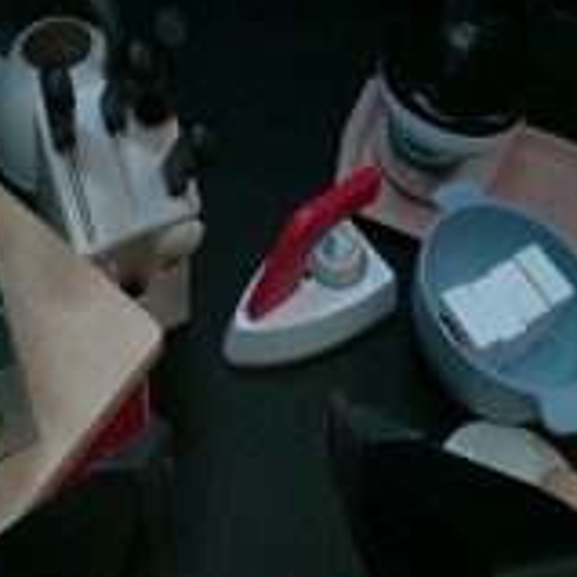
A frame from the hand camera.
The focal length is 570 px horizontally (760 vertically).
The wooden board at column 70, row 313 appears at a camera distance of 292 mm.
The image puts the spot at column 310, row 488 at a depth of 366 mm.
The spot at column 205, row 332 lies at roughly 414 mm from the camera.
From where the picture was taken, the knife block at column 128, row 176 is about 333 mm away.
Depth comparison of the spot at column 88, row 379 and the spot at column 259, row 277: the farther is the spot at column 259, row 277.
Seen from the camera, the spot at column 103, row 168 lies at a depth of 331 mm.
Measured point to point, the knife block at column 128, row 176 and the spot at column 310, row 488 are 185 mm apart.
